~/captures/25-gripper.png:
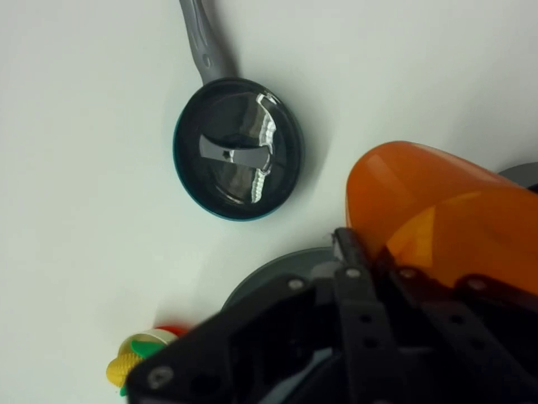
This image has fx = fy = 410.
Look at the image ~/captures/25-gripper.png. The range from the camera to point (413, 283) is 12.1 cm.
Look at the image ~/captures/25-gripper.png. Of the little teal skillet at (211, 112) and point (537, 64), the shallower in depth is point (537, 64).
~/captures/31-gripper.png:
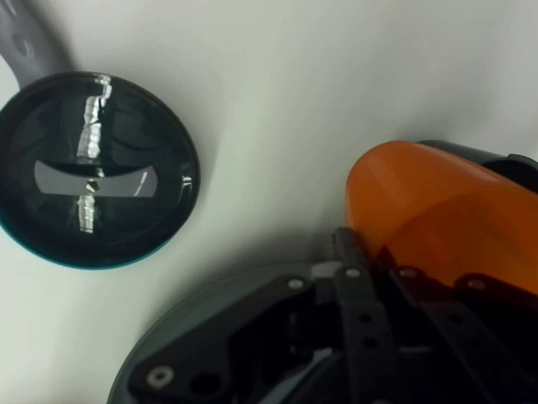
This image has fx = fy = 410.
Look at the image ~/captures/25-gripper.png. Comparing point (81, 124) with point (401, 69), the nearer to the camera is point (401, 69).
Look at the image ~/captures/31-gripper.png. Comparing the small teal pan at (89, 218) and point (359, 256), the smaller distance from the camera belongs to point (359, 256).
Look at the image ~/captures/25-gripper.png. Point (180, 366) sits 8.9 cm from the camera.
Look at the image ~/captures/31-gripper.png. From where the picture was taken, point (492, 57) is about 30.9 cm away.
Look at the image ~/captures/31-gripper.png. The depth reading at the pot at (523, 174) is 25.0 cm.
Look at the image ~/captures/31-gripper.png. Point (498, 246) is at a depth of 18.1 cm.
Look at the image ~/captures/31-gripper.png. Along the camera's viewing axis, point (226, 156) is 28.5 cm out.
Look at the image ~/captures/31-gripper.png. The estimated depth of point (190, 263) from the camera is 30.3 cm.
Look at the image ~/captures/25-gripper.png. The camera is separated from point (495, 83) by 29.4 cm.
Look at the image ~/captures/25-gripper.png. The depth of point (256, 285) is 37.2 cm.
